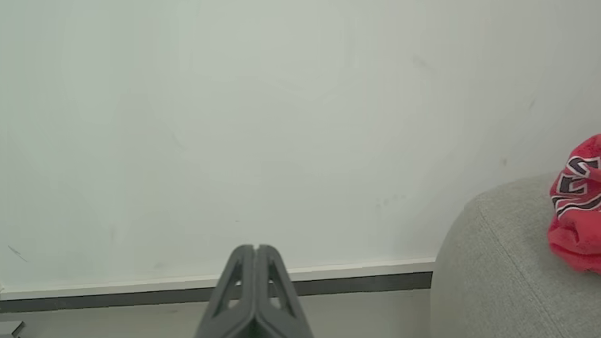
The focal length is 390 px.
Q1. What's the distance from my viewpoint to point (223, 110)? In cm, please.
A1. Roughly 68cm from the viewpoint.

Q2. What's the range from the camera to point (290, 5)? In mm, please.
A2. Approximately 613mm.

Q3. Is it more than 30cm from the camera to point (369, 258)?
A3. Yep.

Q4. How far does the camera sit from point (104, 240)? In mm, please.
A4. 794mm or so.

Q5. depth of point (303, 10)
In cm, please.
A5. Point (303, 10) sits about 61cm away.

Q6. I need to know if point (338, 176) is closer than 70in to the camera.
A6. Yep.

